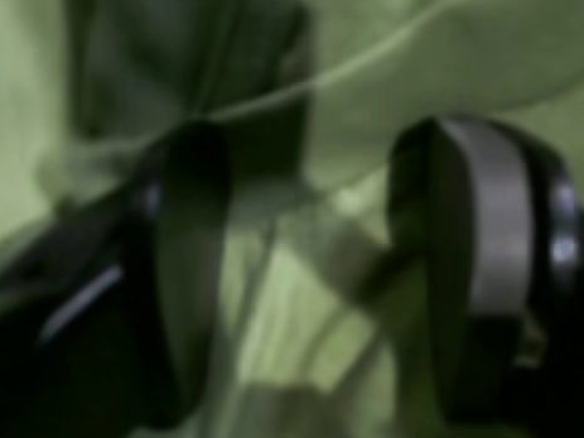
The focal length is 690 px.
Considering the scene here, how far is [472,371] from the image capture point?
88mm

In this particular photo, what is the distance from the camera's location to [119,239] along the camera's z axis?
0.297ft

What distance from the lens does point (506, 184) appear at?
85 mm

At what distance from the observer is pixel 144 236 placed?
3.52 inches

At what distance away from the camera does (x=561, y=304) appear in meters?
0.082
